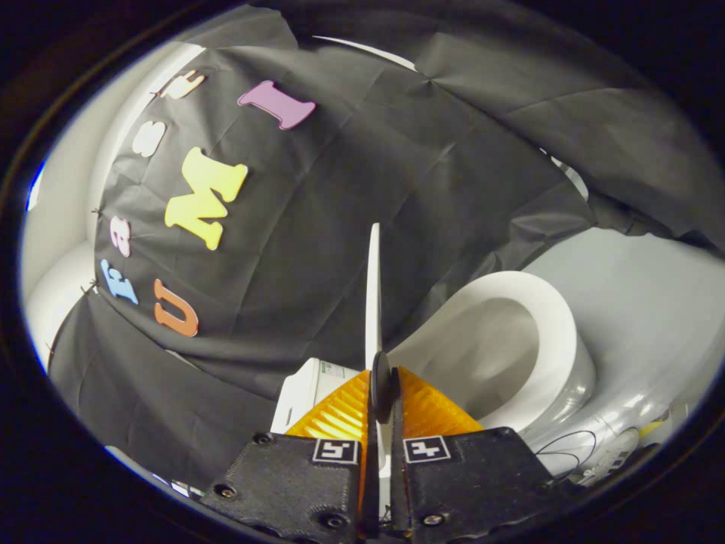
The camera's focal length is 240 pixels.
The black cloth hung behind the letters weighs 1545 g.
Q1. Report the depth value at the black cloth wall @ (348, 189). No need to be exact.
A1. 88 centimetres

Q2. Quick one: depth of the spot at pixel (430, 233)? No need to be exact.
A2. 100 centimetres

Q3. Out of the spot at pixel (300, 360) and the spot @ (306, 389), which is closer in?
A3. the spot @ (306, 389)

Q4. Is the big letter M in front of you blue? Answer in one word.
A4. No

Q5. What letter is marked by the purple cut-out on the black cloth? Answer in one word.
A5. I

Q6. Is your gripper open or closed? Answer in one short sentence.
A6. My gripper is closed on a thin white object.

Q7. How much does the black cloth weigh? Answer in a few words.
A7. 1545 g

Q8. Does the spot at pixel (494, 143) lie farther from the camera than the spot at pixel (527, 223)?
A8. no

